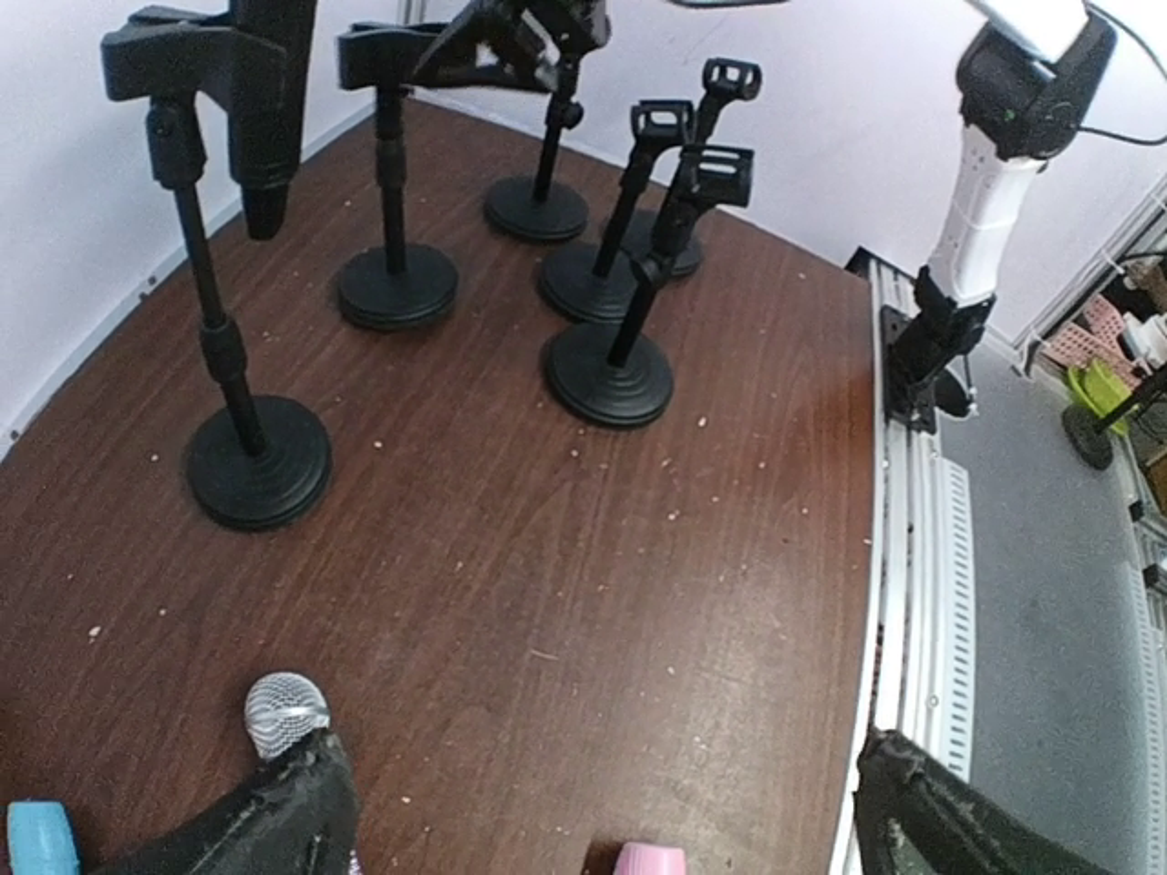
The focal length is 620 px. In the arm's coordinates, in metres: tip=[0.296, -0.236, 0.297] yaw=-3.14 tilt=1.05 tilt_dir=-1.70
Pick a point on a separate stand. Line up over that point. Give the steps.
Separate stand: at (606, 372)
Where the gripper would land: (495, 813)
Error right in the image: about 0.061 m
Error up in the image: about 0.341 m
Image right, in the arm's axes = (cos(yaw), sin(yaw)) = (cos(-3.14), sin(-3.14)) = (-1.000, -0.002)
Image up, in the arm's axes = (-sin(yaw), cos(yaw)) = (0.002, -1.000)
Move = error right * image right + error up * image up = 0.061 * (-1.000, -0.002) + 0.341 * (0.002, -1.000) = (-0.060, -0.341) m
Target = tip + move = (0.296, -0.236) + (-0.060, -0.341) = (0.236, -0.577) m
Length of the move = sqrt((-0.060)^2 + (-0.341)^2) = 0.346 m
Already lined up (within 0.02 m)? 0.346 >= 0.02, so no
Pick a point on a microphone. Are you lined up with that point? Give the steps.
Microphone: at (265, 132)
Where the gripper would land: (495, 813)
Error right in the image: about -0.133 m
Error up in the image: about 0.198 m
Image right, in the arm's axes = (cos(yaw), sin(yaw)) = (cos(-3.14), sin(-3.14)) = (-1.000, -0.002)
Image up, in the arm's axes = (-sin(yaw), cos(yaw)) = (0.002, -1.000)
Move = error right * image right + error up * image up = -0.133 * (-1.000, -0.002) + 0.198 * (0.002, -1.000) = (0.133, -0.198) m
Target = tip + move = (0.296, -0.236) + (0.133, -0.198) = (0.429, -0.434) m
Length of the move = sqrt(0.133^2 + (-0.198)^2) = 0.239 m
Lined up (within 0.02 m)? 0.239 >= 0.02, so no
